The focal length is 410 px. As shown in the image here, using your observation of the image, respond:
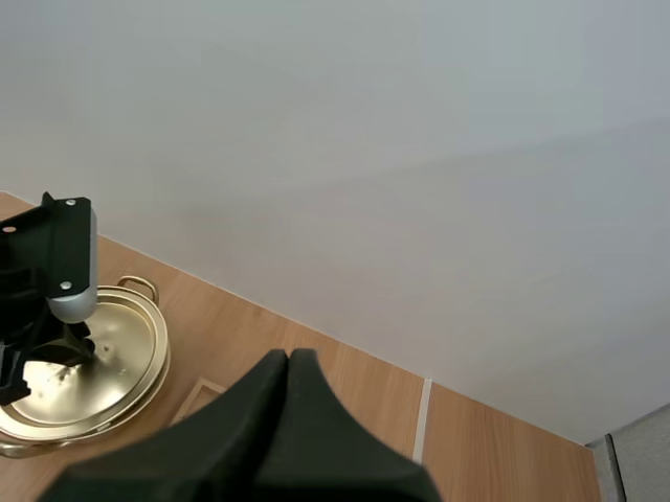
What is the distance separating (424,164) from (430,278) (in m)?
0.15

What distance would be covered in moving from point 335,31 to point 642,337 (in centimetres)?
45.3

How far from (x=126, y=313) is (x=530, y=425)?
0.58m

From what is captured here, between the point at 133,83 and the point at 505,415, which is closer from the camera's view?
the point at 133,83

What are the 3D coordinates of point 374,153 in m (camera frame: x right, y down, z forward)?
(0.036, -0.100, 0.398)

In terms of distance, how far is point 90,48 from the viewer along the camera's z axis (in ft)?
1.36

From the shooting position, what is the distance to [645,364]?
0.47 metres

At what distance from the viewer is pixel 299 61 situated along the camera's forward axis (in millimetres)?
360

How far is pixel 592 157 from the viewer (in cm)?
34.1

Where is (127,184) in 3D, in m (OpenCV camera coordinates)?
(-0.277, -0.093, 0.530)

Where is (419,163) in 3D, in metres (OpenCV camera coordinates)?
(0.079, -0.088, 0.391)

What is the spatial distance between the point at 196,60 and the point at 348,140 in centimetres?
16.6

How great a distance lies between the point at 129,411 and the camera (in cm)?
40.2

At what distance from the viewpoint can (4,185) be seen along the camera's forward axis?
0.61 meters

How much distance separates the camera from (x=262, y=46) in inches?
14.20

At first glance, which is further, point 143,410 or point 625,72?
point 143,410

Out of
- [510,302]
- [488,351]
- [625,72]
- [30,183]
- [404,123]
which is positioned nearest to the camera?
[625,72]

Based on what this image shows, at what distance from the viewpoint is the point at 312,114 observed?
38.9cm

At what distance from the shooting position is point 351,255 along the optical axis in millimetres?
494

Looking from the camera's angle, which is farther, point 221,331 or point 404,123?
point 221,331

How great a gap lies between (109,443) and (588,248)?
540mm

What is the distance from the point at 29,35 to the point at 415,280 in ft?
1.64

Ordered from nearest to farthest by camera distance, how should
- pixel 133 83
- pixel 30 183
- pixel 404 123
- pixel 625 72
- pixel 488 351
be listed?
pixel 625 72, pixel 404 123, pixel 133 83, pixel 488 351, pixel 30 183
